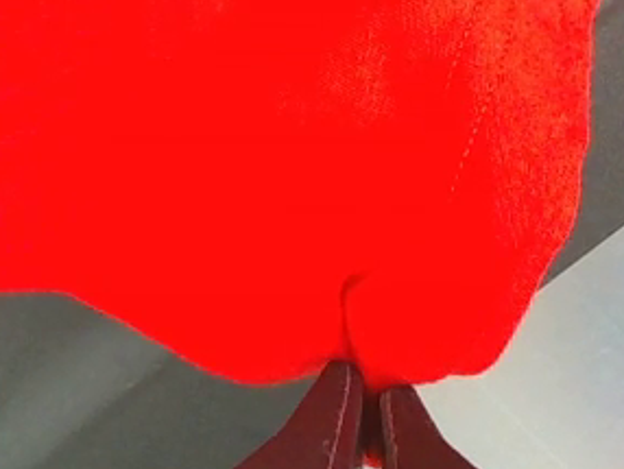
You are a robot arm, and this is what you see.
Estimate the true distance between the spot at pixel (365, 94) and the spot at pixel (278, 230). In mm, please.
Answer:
32
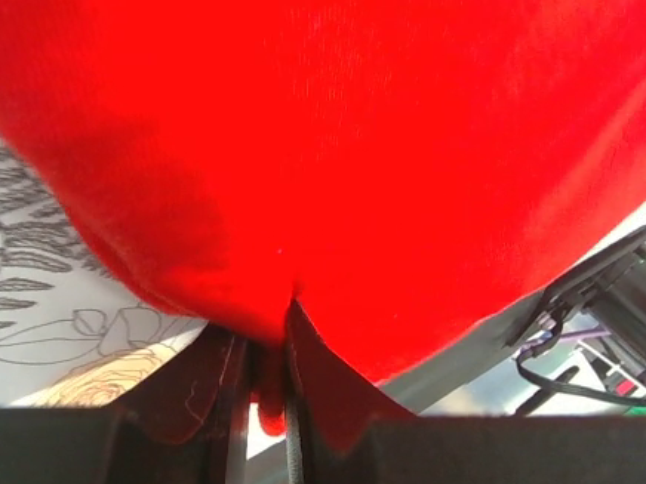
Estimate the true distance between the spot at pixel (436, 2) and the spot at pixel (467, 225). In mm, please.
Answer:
80
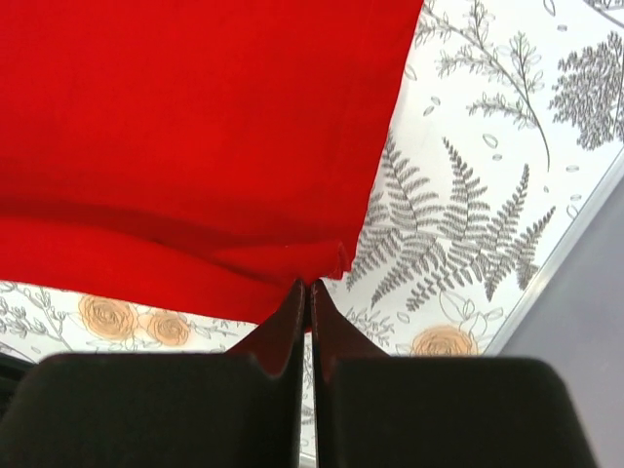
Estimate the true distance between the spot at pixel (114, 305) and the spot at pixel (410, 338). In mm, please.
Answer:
188
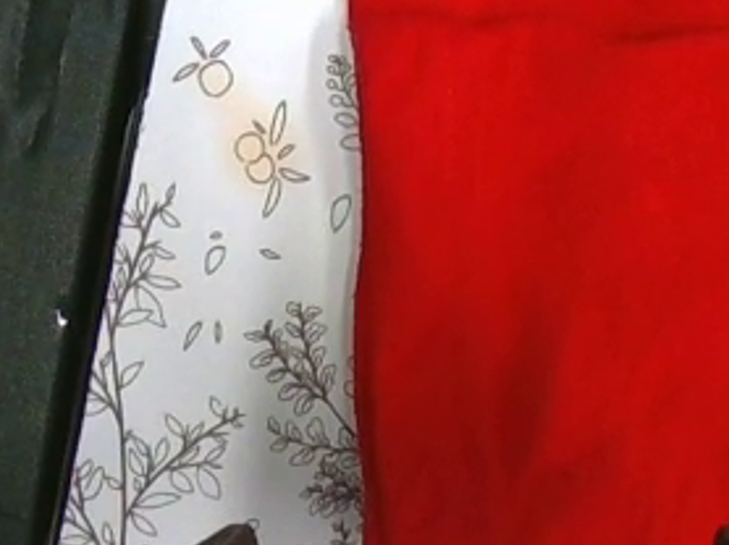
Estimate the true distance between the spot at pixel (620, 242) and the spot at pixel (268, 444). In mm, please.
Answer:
73
